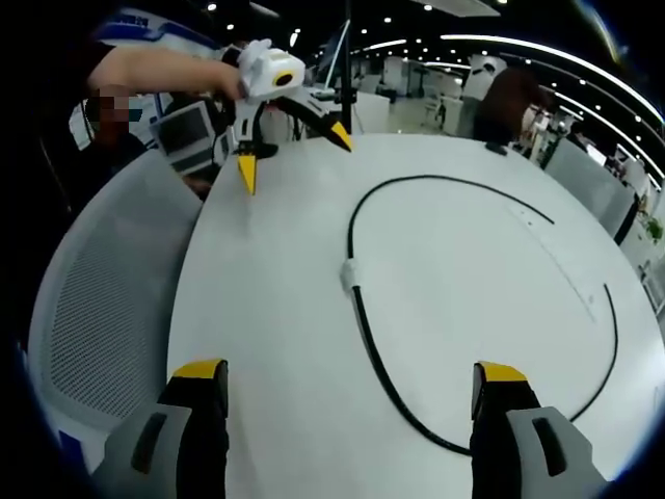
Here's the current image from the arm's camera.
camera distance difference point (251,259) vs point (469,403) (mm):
123
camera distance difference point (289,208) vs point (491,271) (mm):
94
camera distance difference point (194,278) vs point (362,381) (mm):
76
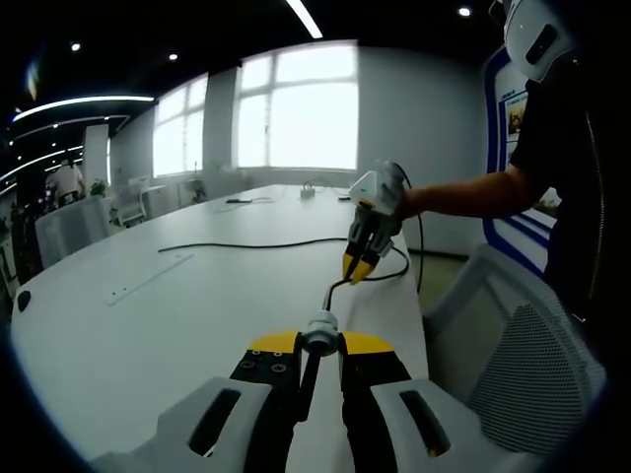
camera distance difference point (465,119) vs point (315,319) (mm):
1517
